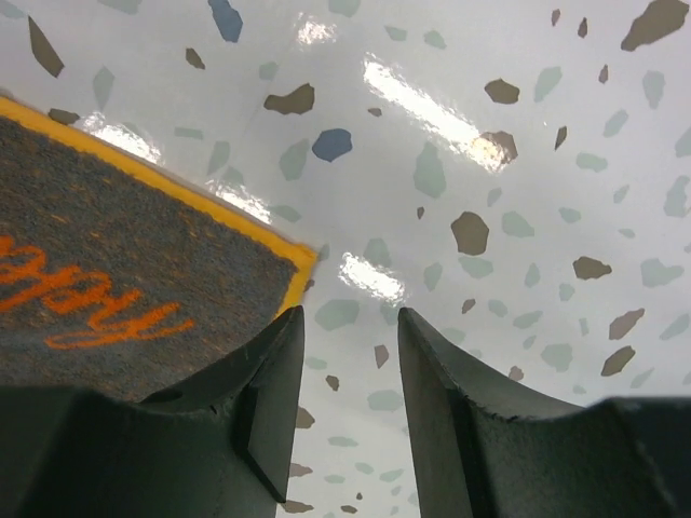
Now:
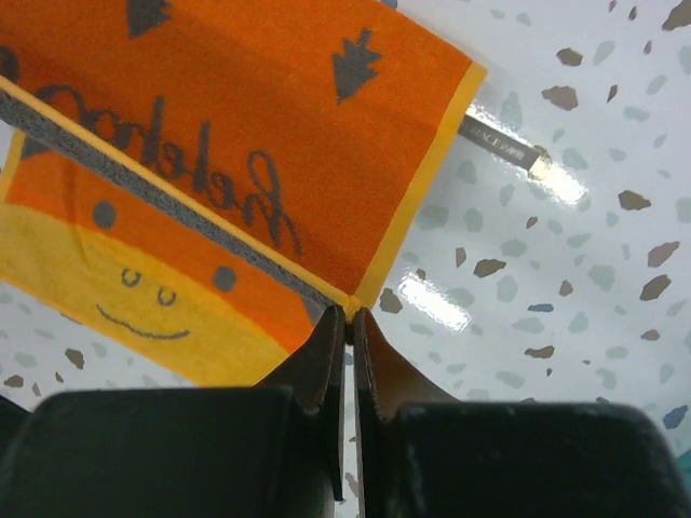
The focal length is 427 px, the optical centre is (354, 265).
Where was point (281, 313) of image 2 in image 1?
hidden
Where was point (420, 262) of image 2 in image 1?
[329, 368]
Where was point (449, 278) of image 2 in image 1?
[371, 382]
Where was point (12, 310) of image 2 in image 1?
out of view
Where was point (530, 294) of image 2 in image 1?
hidden
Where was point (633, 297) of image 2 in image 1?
[593, 374]
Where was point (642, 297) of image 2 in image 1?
[604, 372]
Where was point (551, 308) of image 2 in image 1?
hidden
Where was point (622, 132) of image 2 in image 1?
[574, 186]
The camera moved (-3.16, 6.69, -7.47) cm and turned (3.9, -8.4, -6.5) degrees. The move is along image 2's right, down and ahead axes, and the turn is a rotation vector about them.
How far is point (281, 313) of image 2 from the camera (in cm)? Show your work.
Match in image 1: hidden, so can't triangulate
Depth by eye ~ 30.3 cm
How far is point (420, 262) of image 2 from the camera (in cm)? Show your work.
Match in image 1: (329, 368)
Lens distortion: small
With the camera's turn undone = (329, 368) rotated by (-3.9, 8.4, 6.5) degrees = (378, 399)
Parallax in y = 399 - 262 = 137 px
Pixels from centre = 399 - 265 = 134 px
Depth = (focal length * move down - pixels from centre * move ahead) / parallax = (427 * 6.69 - 134 * (-7.47)) / 137 = (2856.63 - (-1000.98)) / 137 = 3857.61 / 137 = 28.2 cm
